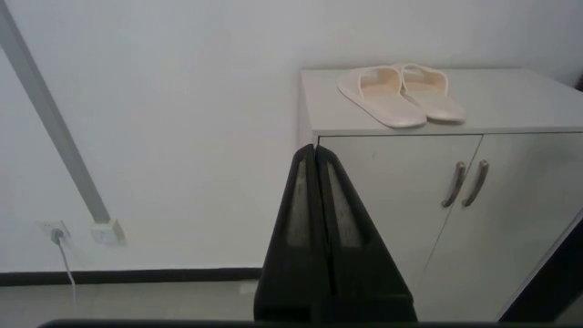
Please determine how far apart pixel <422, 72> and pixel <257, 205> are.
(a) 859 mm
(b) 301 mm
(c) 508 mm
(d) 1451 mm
c

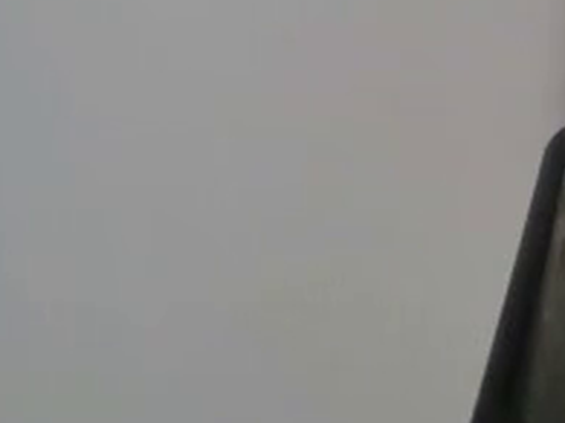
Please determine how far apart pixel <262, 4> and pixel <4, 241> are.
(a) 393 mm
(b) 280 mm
b

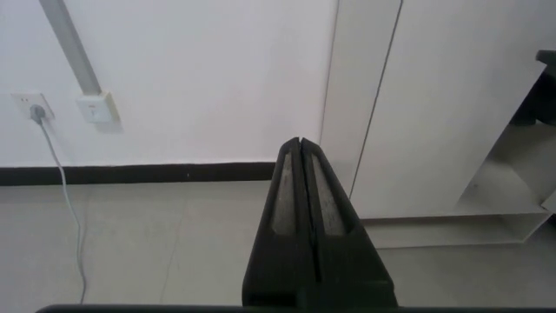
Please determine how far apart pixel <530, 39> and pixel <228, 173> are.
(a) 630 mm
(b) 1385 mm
a

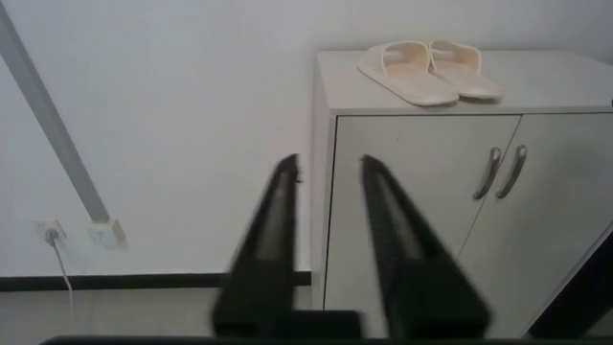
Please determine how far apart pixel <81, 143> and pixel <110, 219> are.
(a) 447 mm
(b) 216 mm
b

